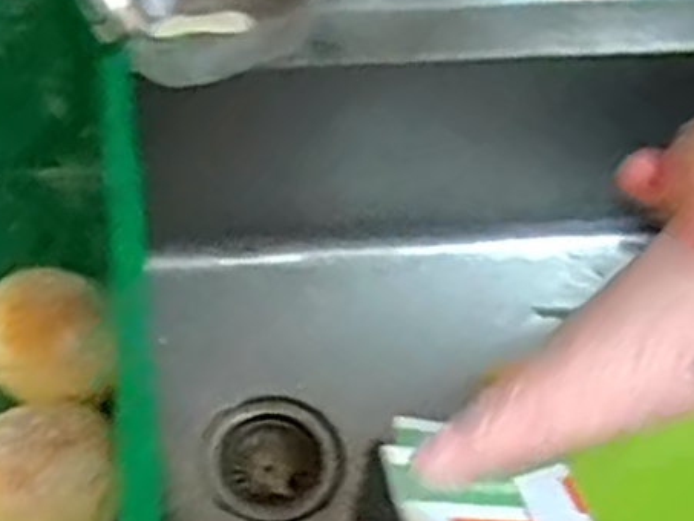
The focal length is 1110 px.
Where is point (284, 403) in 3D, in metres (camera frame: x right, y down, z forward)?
(-0.051, 0.117, 0.903)

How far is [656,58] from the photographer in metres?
0.87

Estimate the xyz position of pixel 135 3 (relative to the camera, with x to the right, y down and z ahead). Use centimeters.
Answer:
(-10.5, -12.7, 55.6)

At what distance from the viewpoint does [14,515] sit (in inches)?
21.71

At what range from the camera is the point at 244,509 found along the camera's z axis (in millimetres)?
857

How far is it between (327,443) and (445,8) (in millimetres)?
351

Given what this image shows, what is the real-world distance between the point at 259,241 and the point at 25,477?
430 mm

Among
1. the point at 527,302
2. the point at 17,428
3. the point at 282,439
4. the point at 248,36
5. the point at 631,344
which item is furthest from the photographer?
the point at 527,302

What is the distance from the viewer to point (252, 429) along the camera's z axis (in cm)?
88.3

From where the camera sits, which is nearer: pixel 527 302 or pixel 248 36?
pixel 248 36

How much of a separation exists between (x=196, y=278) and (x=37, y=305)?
1.083 feet

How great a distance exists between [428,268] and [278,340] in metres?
0.15

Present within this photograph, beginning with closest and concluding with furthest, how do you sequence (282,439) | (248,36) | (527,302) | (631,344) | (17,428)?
(631,344) → (17,428) → (248,36) → (282,439) → (527,302)

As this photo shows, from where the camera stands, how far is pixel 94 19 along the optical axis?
0.55 meters

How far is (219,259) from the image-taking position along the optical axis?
3.099ft

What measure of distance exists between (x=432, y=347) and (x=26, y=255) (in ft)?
1.36

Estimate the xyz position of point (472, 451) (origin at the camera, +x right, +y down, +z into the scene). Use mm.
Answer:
(36, 55, 319)

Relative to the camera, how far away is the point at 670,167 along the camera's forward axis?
31.3 centimetres

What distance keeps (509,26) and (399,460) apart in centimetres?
42.4

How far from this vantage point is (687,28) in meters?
0.87

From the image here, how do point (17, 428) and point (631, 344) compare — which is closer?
point (631, 344)

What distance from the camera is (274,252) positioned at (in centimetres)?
96.1

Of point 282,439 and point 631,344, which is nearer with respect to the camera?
point 631,344
